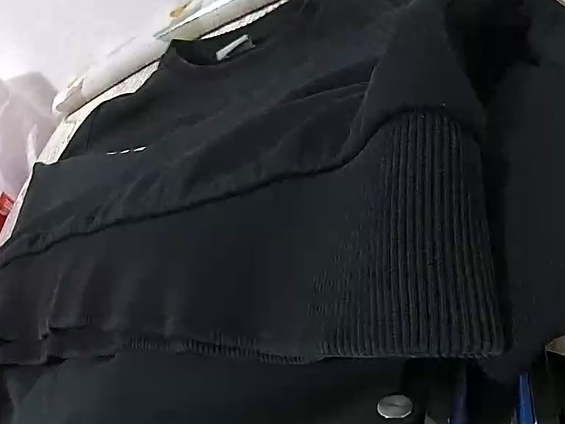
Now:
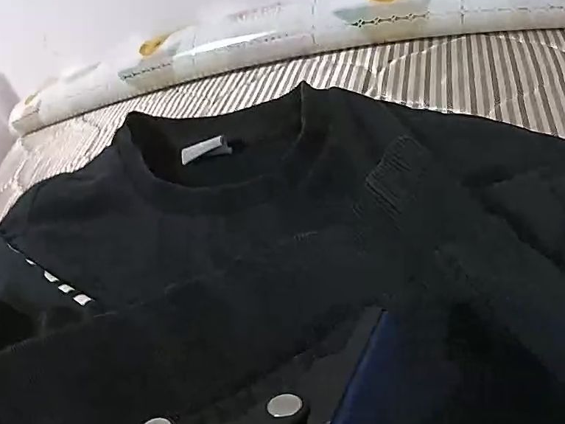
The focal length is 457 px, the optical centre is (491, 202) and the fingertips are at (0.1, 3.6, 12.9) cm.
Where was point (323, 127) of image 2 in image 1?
[318, 0]
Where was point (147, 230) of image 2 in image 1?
[191, 102]
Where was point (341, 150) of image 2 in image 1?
[332, 9]
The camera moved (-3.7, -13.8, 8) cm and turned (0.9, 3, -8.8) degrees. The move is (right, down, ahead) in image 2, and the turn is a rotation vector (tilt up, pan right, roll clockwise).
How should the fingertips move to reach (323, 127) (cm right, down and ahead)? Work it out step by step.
In image 1: (318, 0)
Lens distortion: too large to triangulate
Depth ≈ 24.7 cm
Right of the camera ≈ -9.6 cm
Down from the camera ≈ -4.3 cm
From the fingertips = (right, down, depth) - fingertips = (-9.6, -4.3, 24.7) - (0.1, 3.6, 12.9) = (-9.7, -7.9, 11.8) cm
Would closing now pinch that exact spot? no
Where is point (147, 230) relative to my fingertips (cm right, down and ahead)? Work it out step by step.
In image 1: (191, 102)
Lens distortion: too large to triangulate
Depth ≈ 21.5 cm
Right of the camera ≈ -20.5 cm
Down from the camera ≈ 1.7 cm
From the fingertips = (right, down, depth) - fingertips = (-20.5, 1.7, 21.5) - (0.1, 3.6, 12.9) = (-20.6, -1.9, 8.6) cm
Would closing now pinch that exact spot? no
